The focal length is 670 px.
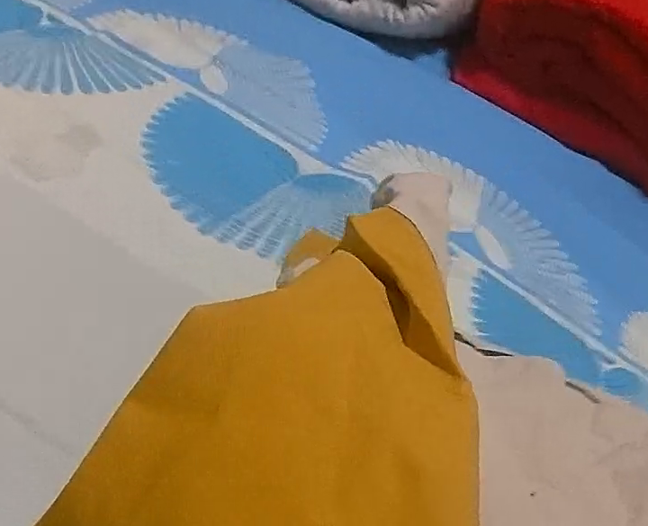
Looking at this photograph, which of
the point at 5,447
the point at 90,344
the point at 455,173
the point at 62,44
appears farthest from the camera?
the point at 455,173

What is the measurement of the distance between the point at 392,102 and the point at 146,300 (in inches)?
18.04

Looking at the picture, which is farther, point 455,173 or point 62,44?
point 455,173

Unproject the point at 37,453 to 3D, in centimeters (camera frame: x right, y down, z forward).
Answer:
(-13.8, 8.4, 28.7)

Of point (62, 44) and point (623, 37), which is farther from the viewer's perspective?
point (623, 37)

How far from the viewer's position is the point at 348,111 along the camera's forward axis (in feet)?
2.261

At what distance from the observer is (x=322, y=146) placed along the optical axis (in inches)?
23.97

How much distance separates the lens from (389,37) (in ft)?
3.049

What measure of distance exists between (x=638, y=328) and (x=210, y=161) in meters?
0.433

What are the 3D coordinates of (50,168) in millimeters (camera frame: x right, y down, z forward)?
(-193, -72, 443)

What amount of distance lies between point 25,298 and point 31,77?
255 millimetres

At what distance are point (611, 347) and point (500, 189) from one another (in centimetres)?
22.1

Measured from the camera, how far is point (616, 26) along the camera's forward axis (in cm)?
77.0

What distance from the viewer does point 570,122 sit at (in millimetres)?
883

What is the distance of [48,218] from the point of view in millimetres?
407

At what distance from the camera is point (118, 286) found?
389 millimetres

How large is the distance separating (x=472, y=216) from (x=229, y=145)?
0.238 meters

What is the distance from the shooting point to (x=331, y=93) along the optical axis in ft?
2.308

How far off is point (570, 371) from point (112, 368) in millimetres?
352

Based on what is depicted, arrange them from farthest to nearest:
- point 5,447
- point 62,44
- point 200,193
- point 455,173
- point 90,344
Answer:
1. point 455,173
2. point 62,44
3. point 200,193
4. point 90,344
5. point 5,447

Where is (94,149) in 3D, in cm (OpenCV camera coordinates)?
(-17.1, -8.9, 47.7)

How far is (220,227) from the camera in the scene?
465 millimetres
